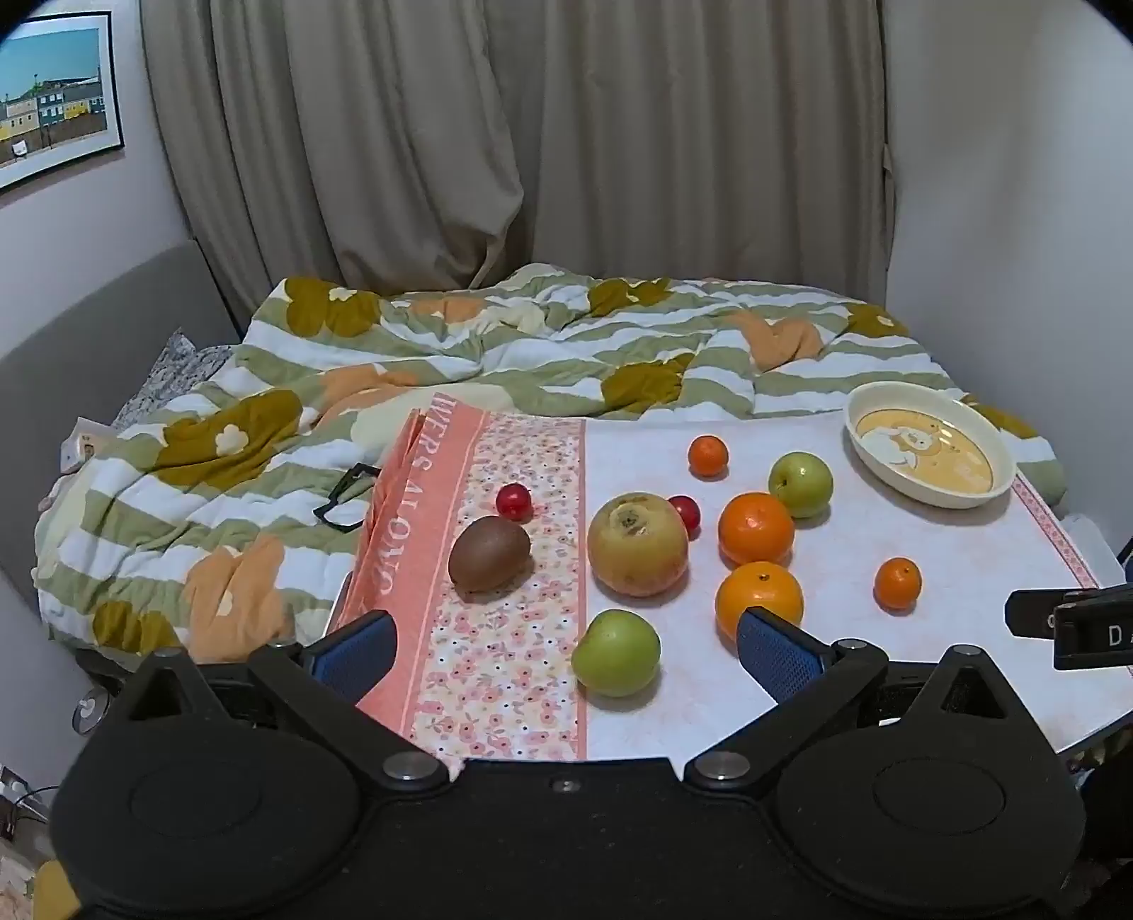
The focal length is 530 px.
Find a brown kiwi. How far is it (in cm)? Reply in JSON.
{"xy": [489, 554], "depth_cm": 37.3}
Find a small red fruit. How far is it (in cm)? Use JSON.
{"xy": [513, 499], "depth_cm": 43.5}
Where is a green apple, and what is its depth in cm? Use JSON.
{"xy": [615, 659], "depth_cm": 28.9}
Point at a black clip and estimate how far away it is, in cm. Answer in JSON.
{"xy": [355, 470], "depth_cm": 83.4}
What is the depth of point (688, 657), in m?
0.33
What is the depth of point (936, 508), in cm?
40.4
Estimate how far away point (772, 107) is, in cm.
111.8
